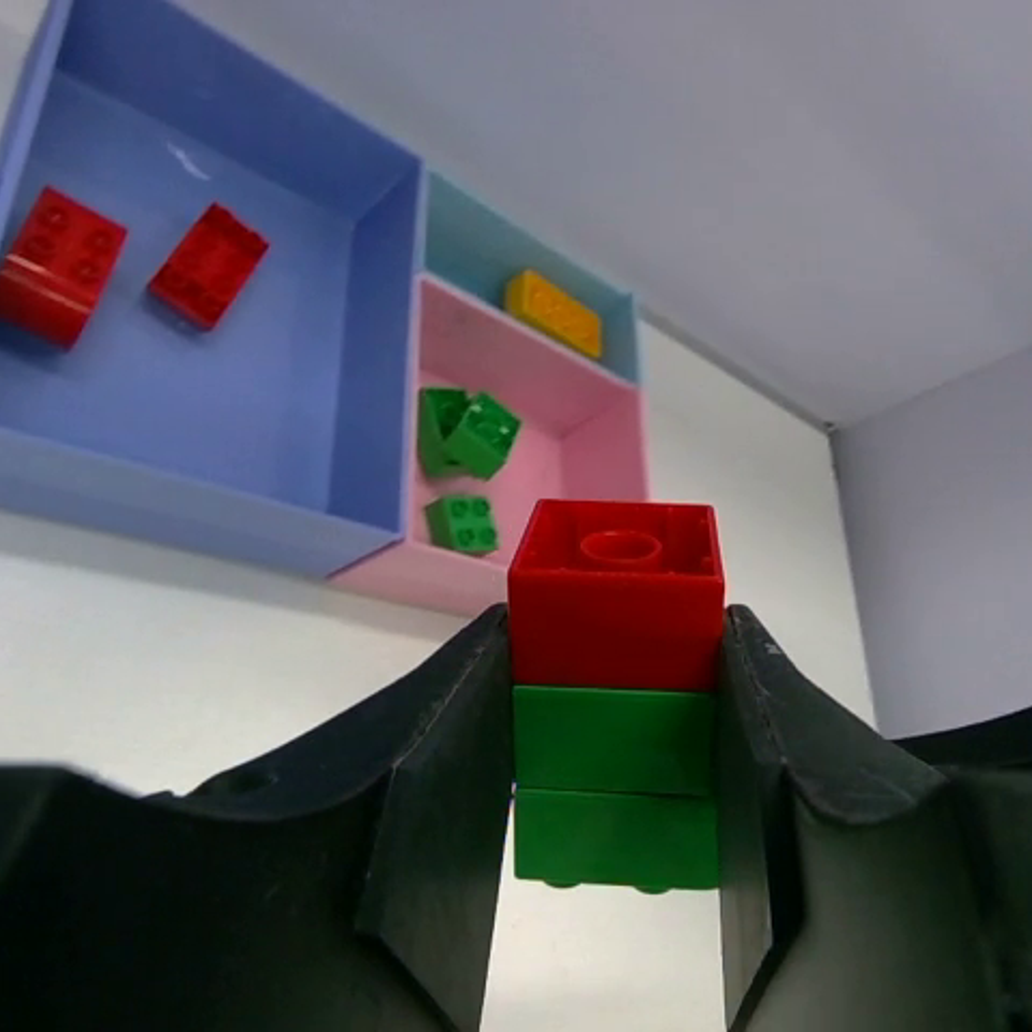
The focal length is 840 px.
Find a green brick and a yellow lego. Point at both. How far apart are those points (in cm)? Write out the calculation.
Green brick: pixel (594, 740), depth ≈ 12.9 cm
Yellow lego: pixel (536, 302), depth ≈ 51.0 cm
Gap in the image plane ≈ 17.9 cm
Depth gap = 51.0 - 12.9 = 38.1 cm
Straight-line distance = sqrt(gap in the image plane^2 + depth gap^2) = sqrt(17.9^2 + 38.1^2) = 42.1 cm
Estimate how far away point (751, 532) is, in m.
0.728
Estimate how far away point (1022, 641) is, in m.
0.769
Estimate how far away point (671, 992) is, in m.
0.493
